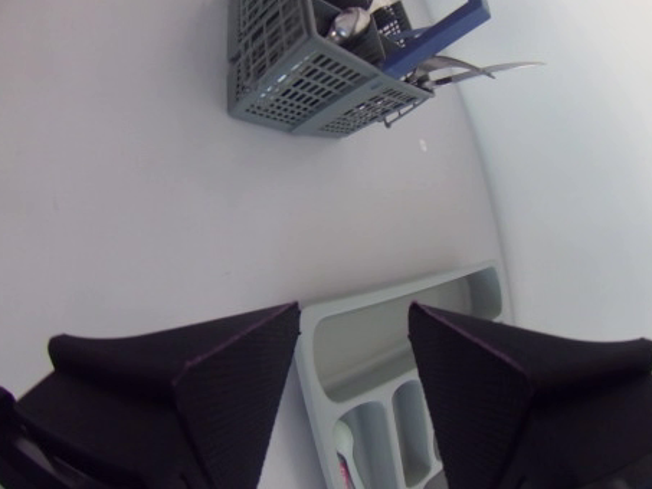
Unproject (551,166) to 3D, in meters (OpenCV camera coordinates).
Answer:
(0.470, -0.160, 0.553)

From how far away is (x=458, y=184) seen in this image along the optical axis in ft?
1.778

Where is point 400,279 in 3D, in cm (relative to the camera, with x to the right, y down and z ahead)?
(8.7, 4.2, 37.4)

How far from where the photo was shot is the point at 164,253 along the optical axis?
0.207 m

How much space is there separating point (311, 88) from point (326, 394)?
9.74 inches

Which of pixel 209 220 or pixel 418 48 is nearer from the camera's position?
pixel 418 48

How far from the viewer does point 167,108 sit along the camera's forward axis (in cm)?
22.0

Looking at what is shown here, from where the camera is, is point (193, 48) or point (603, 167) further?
point (603, 167)

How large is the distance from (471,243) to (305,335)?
16.00 inches

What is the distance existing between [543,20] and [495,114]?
277 millimetres

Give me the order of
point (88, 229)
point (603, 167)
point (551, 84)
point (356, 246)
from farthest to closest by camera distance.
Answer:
point (551, 84), point (603, 167), point (356, 246), point (88, 229)

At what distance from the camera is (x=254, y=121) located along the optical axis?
0.269 metres

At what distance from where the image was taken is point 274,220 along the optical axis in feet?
0.898

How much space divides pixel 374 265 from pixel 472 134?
1.656 ft

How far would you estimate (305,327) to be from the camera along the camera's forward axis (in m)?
0.234

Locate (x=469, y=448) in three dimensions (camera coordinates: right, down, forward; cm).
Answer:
(3.6, 5.4, 6.8)

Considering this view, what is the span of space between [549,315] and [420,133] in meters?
0.485

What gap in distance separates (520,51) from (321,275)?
69.5 cm

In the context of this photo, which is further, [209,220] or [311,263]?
[311,263]

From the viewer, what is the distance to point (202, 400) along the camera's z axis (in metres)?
0.058

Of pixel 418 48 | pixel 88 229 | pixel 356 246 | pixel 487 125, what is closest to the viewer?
pixel 88 229

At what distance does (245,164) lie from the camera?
0.263 m

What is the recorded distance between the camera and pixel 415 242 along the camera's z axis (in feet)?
1.345
